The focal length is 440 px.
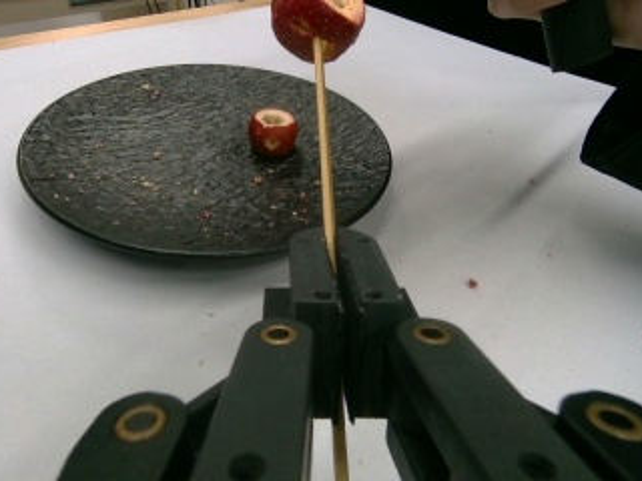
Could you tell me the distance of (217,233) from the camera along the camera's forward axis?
201 millimetres

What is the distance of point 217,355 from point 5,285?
0.331ft

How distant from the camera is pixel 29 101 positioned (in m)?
0.295

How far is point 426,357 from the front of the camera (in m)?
0.066

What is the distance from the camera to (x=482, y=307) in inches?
8.38

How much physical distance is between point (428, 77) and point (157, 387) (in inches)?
14.79

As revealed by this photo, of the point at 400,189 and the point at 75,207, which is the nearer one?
the point at 75,207

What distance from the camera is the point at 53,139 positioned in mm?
231

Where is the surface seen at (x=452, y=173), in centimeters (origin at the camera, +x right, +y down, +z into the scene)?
(8.7, -4.5, 30.0)

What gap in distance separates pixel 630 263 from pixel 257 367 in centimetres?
26.1

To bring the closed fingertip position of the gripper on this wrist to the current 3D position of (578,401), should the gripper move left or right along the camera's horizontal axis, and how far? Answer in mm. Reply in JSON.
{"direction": "right", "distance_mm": 35}

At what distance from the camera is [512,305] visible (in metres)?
0.216

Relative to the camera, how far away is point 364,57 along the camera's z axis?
0.442m

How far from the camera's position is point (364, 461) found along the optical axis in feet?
0.484

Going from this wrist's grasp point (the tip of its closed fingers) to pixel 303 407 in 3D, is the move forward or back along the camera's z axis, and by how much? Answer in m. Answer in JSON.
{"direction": "back", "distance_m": 0.058}

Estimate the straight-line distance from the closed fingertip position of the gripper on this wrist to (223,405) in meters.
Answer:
0.062

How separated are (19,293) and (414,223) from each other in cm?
20.1

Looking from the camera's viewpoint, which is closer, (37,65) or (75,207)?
(75,207)

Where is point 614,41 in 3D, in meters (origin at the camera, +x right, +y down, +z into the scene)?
(0.133, -0.091, 0.208)

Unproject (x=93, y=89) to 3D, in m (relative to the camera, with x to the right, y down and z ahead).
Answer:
(-0.151, -0.100, 0.276)

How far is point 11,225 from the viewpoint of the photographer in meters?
0.206

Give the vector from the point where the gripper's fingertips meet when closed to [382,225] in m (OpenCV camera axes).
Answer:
(0.034, -0.016, 0.135)

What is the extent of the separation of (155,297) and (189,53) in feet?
0.963

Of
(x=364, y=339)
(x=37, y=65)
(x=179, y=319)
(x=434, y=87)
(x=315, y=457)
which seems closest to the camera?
(x=364, y=339)

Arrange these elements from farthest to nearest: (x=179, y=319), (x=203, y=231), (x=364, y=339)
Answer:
(x=203, y=231), (x=179, y=319), (x=364, y=339)

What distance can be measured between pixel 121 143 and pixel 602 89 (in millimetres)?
454

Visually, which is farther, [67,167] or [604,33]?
[67,167]
